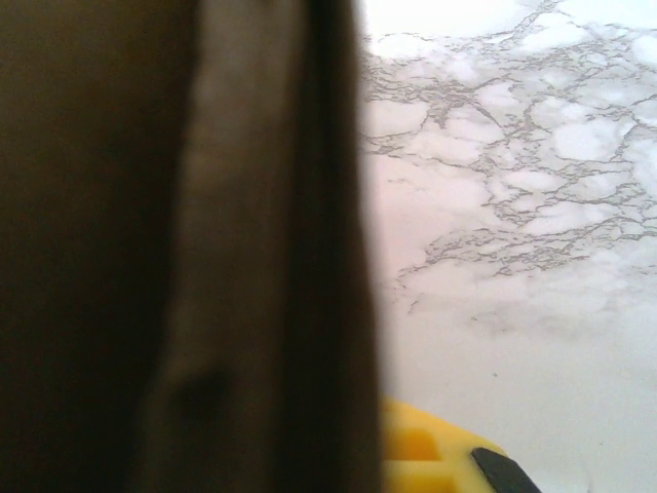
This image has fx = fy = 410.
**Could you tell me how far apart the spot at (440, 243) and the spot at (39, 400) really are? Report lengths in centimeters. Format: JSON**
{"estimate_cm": 17.9}

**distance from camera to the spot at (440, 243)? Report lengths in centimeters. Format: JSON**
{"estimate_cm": 17.8}

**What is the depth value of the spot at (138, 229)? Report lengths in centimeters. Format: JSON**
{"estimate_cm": 19.5}

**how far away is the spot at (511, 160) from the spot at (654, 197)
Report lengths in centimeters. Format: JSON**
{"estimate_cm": 6.2}

